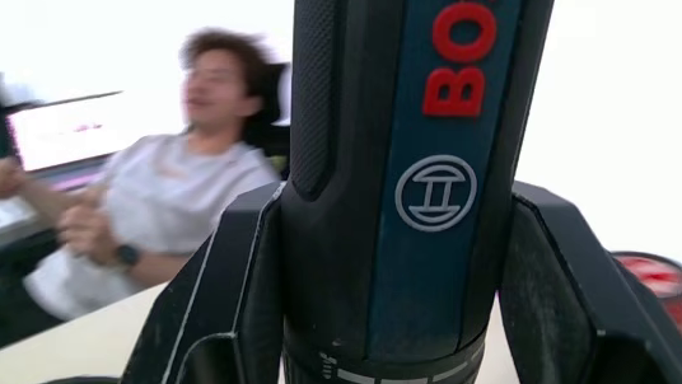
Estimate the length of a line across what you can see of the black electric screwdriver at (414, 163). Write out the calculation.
Real size ≈ 3.2 cm
Opposite edges: (291, 156), (512, 170)
Size in the image = √((512 − 291)² + (170 − 156)²) = 221 px
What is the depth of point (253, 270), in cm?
6.5
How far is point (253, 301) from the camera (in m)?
0.062
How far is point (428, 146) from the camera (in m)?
0.066
